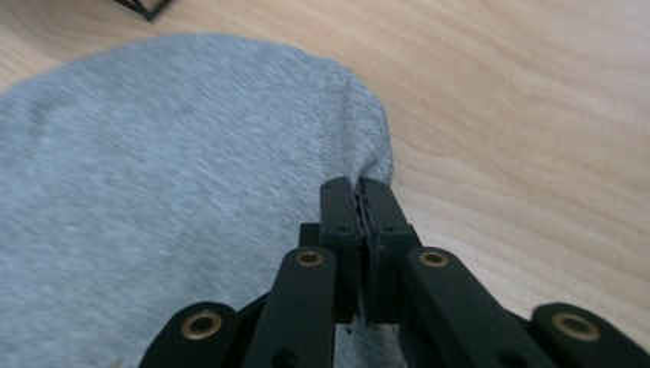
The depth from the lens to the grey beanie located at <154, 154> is 152 millimeters.
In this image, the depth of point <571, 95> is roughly 152 millimeters.
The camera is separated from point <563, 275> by 128 millimeters.
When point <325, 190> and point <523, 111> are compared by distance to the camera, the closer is point <325, 190>.
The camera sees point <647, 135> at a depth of 144 millimeters.
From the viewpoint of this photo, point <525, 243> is 133 millimeters away.
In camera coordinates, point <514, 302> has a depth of 126 millimeters.
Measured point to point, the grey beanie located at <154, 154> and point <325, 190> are 95 millimeters apart.
